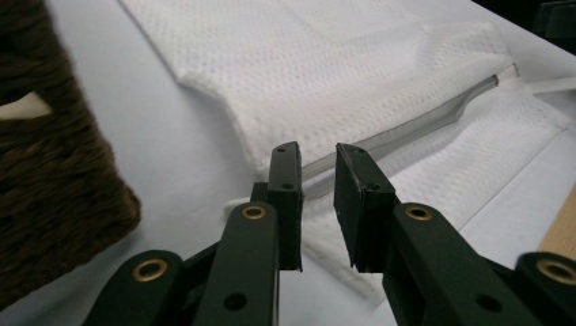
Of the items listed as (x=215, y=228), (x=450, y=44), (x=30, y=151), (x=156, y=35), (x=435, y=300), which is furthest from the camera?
(x=450, y=44)

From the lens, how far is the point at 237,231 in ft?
0.216

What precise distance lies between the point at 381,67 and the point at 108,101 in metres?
0.209

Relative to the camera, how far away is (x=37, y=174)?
7.9 centimetres

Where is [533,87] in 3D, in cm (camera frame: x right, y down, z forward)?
(24.2, -7.5, 28.9)

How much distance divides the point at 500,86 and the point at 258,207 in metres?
0.297

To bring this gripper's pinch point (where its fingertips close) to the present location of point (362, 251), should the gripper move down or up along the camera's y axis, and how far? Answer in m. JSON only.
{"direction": "down", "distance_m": 0.022}

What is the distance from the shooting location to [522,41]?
365 mm

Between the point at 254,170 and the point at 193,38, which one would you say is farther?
the point at 193,38

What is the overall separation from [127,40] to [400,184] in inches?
8.12

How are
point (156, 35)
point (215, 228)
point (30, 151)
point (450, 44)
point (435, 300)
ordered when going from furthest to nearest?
point (450, 44), point (156, 35), point (215, 228), point (30, 151), point (435, 300)

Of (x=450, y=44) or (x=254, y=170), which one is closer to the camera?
(x=254, y=170)

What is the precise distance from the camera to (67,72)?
0.074 m

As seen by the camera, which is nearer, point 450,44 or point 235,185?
point 235,185

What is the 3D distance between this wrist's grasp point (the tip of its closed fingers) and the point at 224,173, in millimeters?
61

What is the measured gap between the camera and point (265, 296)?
1.95 inches

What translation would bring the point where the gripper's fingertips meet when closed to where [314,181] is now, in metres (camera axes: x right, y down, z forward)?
(0.004, 0.008, 0.045)

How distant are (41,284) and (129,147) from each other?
0.231 feet

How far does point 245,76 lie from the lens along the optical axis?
0.206m

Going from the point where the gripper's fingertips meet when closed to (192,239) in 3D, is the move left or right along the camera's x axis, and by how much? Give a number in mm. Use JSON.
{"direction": "left", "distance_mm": 52}

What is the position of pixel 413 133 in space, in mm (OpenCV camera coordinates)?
(87, -20, 203)

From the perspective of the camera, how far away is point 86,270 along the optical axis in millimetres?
113

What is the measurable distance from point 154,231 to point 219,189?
35 mm

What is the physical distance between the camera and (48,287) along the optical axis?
0.107m

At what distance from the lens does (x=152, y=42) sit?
207 mm

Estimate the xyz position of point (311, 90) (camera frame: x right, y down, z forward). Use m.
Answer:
(0.017, -0.053, 0.214)

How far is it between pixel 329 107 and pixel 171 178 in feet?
0.356
